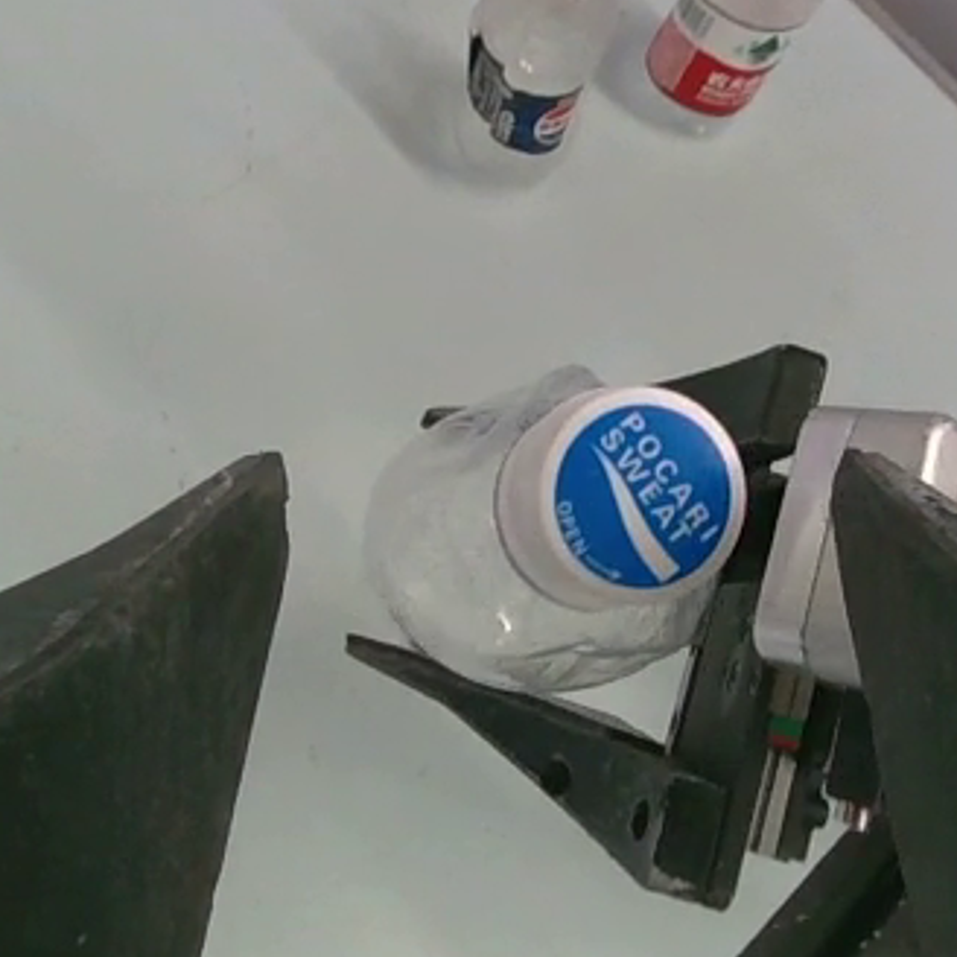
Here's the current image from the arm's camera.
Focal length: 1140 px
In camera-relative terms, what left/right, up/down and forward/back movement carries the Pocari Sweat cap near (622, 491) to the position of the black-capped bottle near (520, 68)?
left by 0.029 m, up by 0.141 m, forward by 0.321 m

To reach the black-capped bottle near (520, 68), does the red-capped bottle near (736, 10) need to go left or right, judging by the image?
left

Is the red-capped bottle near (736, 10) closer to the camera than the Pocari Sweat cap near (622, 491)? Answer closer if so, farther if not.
farther

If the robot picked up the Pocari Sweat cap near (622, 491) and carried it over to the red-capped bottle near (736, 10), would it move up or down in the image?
up

